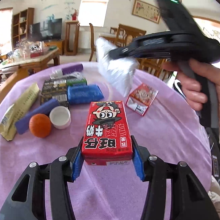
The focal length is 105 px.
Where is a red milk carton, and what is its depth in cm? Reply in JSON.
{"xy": [107, 128], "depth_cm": 11.2}
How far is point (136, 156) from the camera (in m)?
0.084
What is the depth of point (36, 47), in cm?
136.2
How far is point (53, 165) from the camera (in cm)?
6.3
